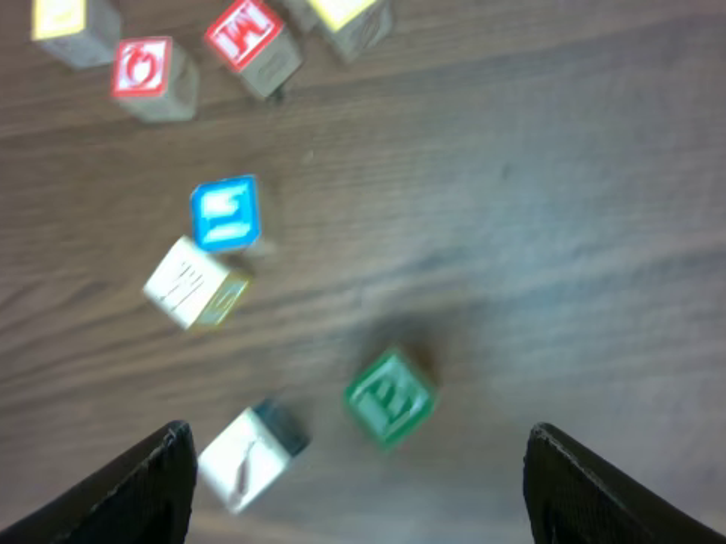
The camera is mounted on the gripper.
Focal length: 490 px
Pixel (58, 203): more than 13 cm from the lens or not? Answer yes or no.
yes
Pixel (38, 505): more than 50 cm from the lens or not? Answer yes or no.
no
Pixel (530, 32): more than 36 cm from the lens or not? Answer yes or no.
no
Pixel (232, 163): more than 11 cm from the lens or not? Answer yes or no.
yes
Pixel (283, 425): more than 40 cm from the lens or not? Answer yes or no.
no
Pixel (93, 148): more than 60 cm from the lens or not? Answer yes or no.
no
